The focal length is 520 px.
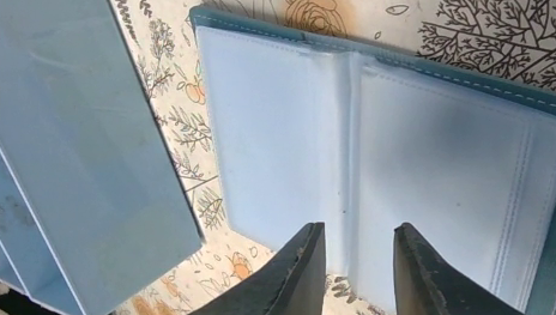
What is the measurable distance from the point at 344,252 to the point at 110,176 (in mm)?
129

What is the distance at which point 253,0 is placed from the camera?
0.192m

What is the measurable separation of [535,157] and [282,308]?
81 millimetres

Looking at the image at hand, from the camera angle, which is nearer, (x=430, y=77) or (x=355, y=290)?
(x=430, y=77)

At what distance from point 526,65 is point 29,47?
0.207 metres

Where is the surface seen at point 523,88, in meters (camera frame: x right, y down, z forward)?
(0.064, -0.018, 0.127)

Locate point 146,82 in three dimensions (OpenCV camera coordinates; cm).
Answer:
(-6.4, -3.8, 27.4)

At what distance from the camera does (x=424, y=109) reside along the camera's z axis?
0.145m

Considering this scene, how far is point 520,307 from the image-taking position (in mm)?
147

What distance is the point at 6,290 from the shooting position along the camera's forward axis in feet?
1.416

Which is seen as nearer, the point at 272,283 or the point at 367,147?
the point at 272,283

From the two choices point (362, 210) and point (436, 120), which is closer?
point (436, 120)

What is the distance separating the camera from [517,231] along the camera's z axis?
0.452 feet

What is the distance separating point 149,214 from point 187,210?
22 mm

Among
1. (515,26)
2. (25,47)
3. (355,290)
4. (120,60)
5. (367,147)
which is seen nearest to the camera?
(515,26)

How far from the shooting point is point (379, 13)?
0.155 meters

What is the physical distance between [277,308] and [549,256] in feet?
0.300

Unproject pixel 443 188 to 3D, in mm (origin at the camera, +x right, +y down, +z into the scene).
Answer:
(51, 9, 152)

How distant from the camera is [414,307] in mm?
91

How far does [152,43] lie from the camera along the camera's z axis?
0.832ft

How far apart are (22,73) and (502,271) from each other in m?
0.211

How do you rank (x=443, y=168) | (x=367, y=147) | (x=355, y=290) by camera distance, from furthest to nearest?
(x=355, y=290)
(x=367, y=147)
(x=443, y=168)

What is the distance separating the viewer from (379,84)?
15.4 cm
